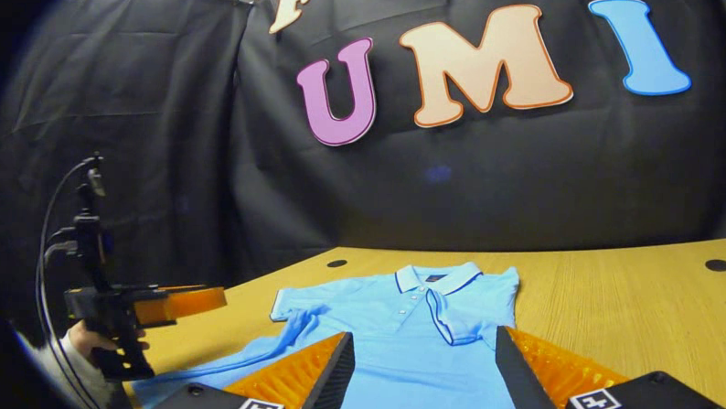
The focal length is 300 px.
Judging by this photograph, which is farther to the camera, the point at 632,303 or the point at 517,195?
the point at 517,195

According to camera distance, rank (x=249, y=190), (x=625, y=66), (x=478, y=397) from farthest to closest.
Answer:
(x=249, y=190) → (x=625, y=66) → (x=478, y=397)

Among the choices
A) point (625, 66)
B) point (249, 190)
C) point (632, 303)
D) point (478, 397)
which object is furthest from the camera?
point (249, 190)

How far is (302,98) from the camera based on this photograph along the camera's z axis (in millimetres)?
865

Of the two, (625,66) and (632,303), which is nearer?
(632,303)

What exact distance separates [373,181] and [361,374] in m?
0.58

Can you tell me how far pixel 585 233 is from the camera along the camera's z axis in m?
0.49

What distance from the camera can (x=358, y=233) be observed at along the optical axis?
2.850 ft

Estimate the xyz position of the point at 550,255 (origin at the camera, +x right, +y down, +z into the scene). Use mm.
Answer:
(387, 123, 507)

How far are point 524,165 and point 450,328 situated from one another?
16.72 inches

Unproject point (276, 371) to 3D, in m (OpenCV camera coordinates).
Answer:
(-0.040, 0.077, 0.099)

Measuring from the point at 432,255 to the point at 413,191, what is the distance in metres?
0.19

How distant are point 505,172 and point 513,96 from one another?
195mm

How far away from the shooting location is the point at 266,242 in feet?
3.43

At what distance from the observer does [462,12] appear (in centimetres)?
54.3

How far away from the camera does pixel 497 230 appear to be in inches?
24.32

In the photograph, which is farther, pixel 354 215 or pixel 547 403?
pixel 354 215

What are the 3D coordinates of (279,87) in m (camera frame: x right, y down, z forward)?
(-0.310, -0.455, 0.916)

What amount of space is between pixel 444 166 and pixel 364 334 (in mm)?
463

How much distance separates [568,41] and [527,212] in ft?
1.51

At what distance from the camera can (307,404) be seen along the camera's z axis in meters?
0.08

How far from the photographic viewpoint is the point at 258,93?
3.092ft

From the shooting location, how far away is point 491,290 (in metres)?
0.42
